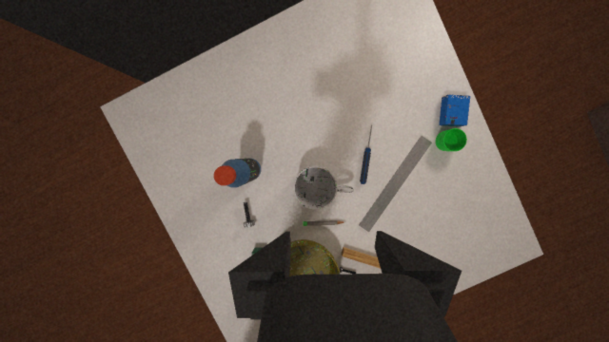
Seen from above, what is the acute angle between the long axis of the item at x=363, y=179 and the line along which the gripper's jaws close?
82 deg
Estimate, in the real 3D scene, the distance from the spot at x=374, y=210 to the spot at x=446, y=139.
212 millimetres
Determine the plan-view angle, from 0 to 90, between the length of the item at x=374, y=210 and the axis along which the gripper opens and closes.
56 deg
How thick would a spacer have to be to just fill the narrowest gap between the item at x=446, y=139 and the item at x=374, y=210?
8 millimetres
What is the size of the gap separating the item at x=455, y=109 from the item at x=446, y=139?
9 millimetres
